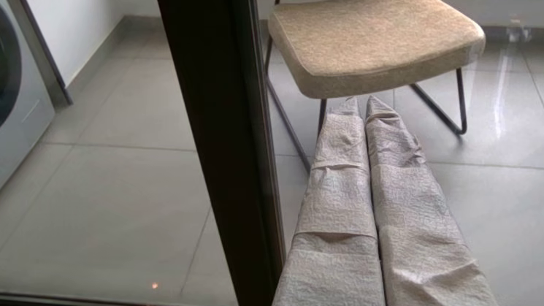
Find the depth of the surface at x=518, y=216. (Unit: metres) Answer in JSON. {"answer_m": 1.37}
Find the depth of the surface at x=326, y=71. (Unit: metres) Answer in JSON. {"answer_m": 1.32}
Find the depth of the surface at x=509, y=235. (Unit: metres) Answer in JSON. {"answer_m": 1.33}
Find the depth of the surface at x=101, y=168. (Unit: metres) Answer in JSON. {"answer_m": 1.71}
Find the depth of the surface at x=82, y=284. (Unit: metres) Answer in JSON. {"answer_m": 1.40}
